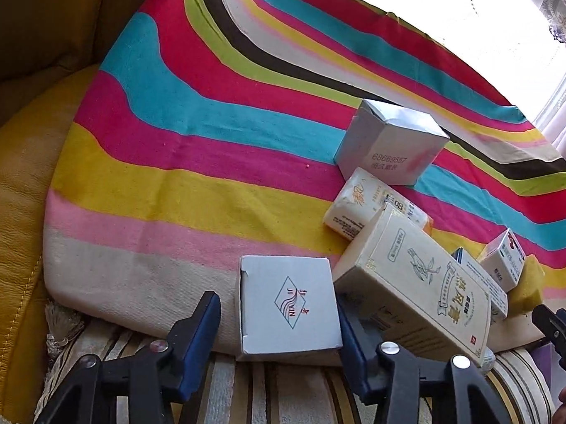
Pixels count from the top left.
**Check whether the width of the small square white cardboard box @ (285, 296) is under 0.02m.**
No.

**Depth check: which is nearer the camera, the rainbow-striped cloth @ (209, 126) or the large cream carton @ (401, 281)?**
Looks like the large cream carton.

